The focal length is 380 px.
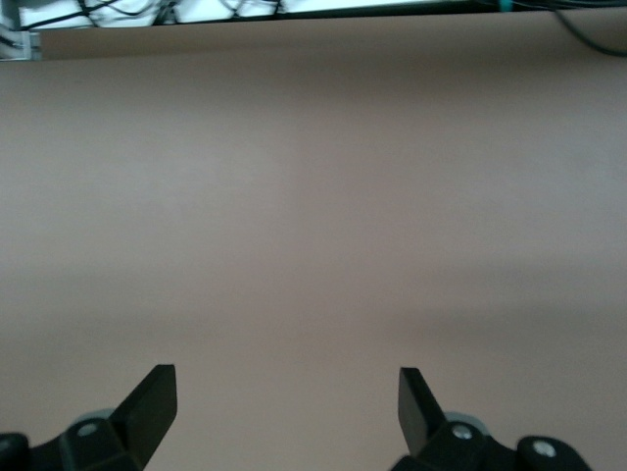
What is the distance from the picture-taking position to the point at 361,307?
550mm

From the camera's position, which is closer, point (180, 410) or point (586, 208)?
point (586, 208)

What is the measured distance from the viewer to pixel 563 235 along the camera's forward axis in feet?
1.698

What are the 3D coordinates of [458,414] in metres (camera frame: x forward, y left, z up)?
(0.532, -0.201, -0.251)

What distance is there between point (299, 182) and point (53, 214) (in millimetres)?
384

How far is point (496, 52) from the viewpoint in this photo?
50.7 centimetres

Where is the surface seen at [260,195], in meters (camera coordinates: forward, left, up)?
(0.550, 0.081, 0.060)

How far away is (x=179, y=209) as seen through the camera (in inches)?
22.08

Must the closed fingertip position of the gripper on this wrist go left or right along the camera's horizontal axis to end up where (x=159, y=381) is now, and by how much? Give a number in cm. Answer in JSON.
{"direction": "left", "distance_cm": 4.5}

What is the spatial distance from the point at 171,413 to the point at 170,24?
1.856ft

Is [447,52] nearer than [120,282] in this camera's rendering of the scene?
Yes

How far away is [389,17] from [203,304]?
487mm

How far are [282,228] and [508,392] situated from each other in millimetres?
403

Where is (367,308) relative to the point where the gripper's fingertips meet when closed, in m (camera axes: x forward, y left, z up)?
(0.386, -0.086, -0.044)

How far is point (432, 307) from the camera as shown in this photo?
0.542 m

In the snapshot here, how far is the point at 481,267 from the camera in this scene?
531 millimetres

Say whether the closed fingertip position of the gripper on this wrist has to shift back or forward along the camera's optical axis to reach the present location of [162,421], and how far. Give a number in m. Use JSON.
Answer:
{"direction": "back", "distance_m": 0.028}

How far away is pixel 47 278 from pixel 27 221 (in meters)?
0.093

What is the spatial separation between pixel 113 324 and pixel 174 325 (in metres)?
0.100

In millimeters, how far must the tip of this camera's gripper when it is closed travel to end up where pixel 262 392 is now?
450

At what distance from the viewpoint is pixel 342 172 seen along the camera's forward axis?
53.7 centimetres

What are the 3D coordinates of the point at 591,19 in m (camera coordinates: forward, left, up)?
(0.494, -0.361, 0.286)

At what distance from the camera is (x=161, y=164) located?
0.557 metres

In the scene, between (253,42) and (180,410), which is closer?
(253,42)

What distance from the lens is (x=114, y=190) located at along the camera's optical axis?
0.567 m
